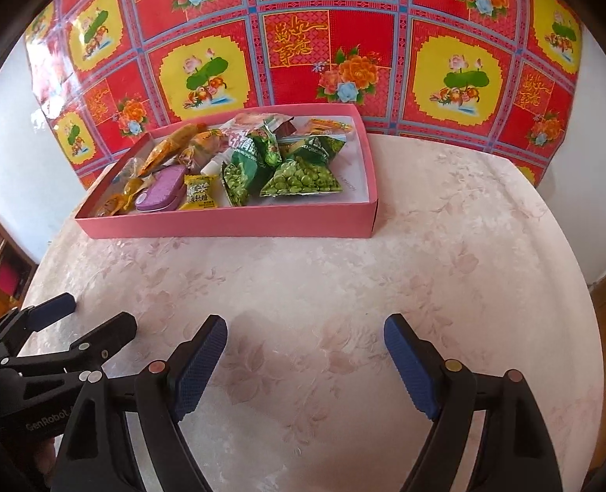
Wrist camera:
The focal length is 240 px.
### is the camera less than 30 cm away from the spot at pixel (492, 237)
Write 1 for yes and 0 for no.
1

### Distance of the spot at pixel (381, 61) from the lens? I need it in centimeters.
18.5 cm

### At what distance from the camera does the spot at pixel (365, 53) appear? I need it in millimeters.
181 mm

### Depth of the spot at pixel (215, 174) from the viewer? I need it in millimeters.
202 mm

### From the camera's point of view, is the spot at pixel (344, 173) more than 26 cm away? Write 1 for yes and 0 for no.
0

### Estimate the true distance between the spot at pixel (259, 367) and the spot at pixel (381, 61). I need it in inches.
11.2 in

